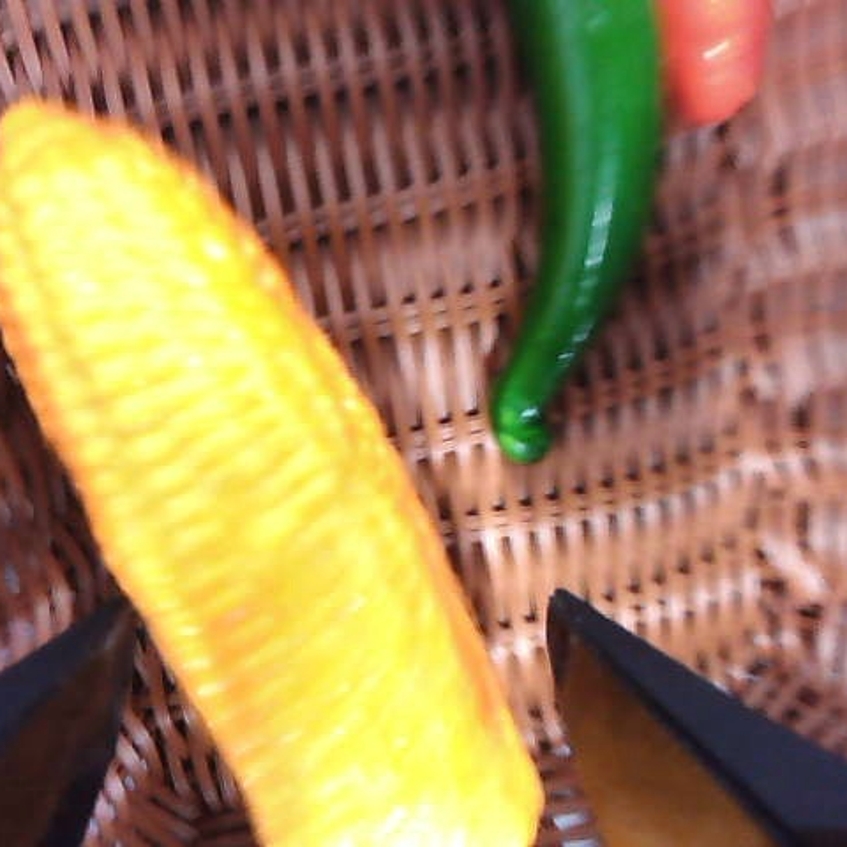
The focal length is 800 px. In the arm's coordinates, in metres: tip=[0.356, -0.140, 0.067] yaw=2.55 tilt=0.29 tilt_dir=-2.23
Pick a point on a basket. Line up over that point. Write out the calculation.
Basket: at (297, 177)
Going straight down, the gripper lands at: (349, 617)
Gap right in the picture: about -0.008 m
Gap up in the picture: about 0.073 m
Picture right, in the arm's axes = (cos(yaw), sin(yaw)) = (cos(2.55), sin(2.55)) = (-0.830, 0.558)
Picture up, in the arm's axes = (-sin(yaw), cos(yaw)) = (-0.558, -0.830)
Move = gap right * picture right + gap up * picture up = -0.008 * (-0.830, 0.558) + 0.073 * (-0.558, -0.830) = (-0.034, -0.065) m
Goal = tip + move = (0.356, -0.140) + (-0.034, -0.065) = (0.322, -0.205) m
Distance to move = sqrt((-0.034)^2 + (-0.065)^2) = 0.073 m
Lined up before the move (within 0.02 m)? 0.073 >= 0.02, so no
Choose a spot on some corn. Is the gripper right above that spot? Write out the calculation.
Corn: at (262, 532)
Going straight down, the gripper lands at: (349, 617)
Gap right in the picture: about -0.012 m
Gap up in the picture: about 0.016 m
Picture right, in the arm's axes = (cos(yaw), sin(yaw)) = (cos(2.55), sin(2.55)) = (-0.830, 0.558)
Picture up, in the arm's axes = (-sin(yaw), cos(yaw)) = (-0.558, -0.830)
Move = gap right * picture right + gap up * picture up = -0.012 * (-0.830, 0.558) + 0.016 * (-0.558, -0.830) = (0.001, -0.020) m
Goal = tip + move = (0.356, -0.140) + (0.001, -0.020) = (0.357, -0.160) m
Distance to move = sqrt(0.001^2 + (-0.020)^2) = 0.02002 m
Lined up (within 0.02 m)? 0.02002 >= 0.02, so no
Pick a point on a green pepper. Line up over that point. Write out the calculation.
Green pepper: at (577, 232)
Going straight down, the gripper lands at: (349, 617)
Gap right in the picture: about 0.039 m
Gap up in the picture: about 0.060 m
Picture right, in the arm's axes = (cos(yaw), sin(yaw)) = (cos(2.55), sin(2.55)) = (-0.830, 0.558)
Picture up, in the arm's axes = (-sin(yaw), cos(yaw)) = (-0.558, -0.830)
Move = gap right * picture right + gap up * picture up = 0.039 * (-0.830, 0.558) + 0.060 * (-0.558, -0.830) = (-0.066, -0.028) m
Goal = tip + move = (0.356, -0.140) + (-0.066, -0.028) = (0.290, -0.168) m
Distance to move = sqrt((-0.066)^2 + (-0.028)^2) = 0.072 m
Lined up before the move (within 0.02 m)? 0.072 >= 0.02, so no
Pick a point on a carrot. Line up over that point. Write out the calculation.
Carrot: at (710, 53)
Going straight down, the gripper lands at: (349, 617)
Gap right in the picture: about 0.061 m
Gap up in the picture: about 0.089 m
Picture right, in the arm's axes = (cos(yaw), sin(yaw)) = (cos(2.55), sin(2.55)) = (-0.830, 0.558)
Picture up, in the arm's axes = (-sin(yaw), cos(yaw)) = (-0.558, -0.830)
Move = gap right * picture right + gap up * picture up = 0.061 * (-0.830, 0.558) + 0.089 * (-0.558, -0.830) = (-0.100, -0.040) m
Goal = tip + move = (0.356, -0.140) + (-0.100, -0.040) = (0.256, -0.180) m
Distance to move = sqrt((-0.100)^2 + (-0.040)^2) = 0.108 m
Lined up before the move (within 0.02 m)? 0.108 >= 0.02, so no
